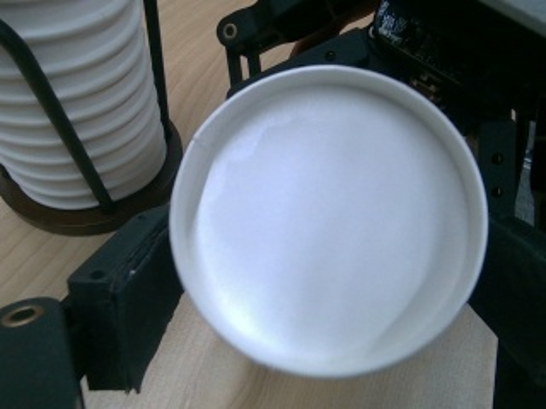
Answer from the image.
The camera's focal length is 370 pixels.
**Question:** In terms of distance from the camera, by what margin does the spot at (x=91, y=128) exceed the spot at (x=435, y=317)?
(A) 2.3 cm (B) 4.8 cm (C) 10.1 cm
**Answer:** (C) 10.1 cm

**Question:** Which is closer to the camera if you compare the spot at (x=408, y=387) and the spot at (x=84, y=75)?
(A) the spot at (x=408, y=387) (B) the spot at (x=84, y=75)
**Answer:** (B) the spot at (x=84, y=75)

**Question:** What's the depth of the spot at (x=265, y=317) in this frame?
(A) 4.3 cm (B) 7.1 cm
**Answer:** (B) 7.1 cm

